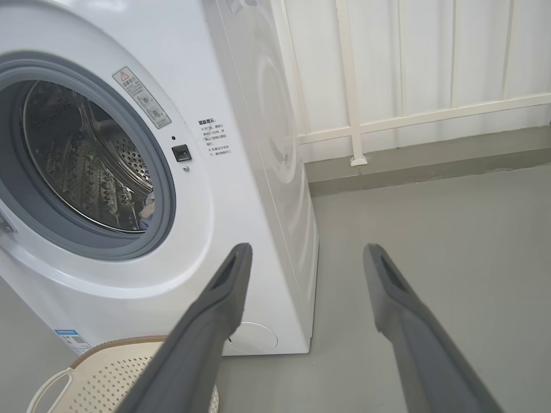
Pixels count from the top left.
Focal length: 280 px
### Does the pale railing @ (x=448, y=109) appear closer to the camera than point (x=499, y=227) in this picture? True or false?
False

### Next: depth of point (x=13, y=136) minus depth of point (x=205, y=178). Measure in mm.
81

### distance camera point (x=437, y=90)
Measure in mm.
1003

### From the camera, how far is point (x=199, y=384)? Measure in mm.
59

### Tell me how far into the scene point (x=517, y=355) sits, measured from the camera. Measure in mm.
434

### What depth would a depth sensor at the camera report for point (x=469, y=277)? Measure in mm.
602

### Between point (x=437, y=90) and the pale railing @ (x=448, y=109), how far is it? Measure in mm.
84

